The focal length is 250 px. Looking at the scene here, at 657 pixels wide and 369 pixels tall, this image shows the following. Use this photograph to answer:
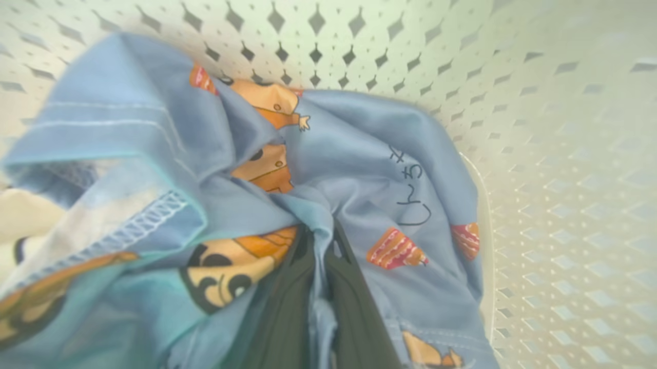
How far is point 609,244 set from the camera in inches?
3.00

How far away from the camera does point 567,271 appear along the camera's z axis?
9.0 cm

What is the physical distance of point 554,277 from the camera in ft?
0.310

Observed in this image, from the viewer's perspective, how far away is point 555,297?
0.310 feet

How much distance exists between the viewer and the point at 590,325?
0.083m

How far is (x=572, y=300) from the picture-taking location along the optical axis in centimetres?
8.9

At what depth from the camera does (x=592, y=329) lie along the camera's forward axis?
0.082 m

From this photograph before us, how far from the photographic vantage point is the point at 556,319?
0.310 ft

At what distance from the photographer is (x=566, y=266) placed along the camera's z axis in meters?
0.090
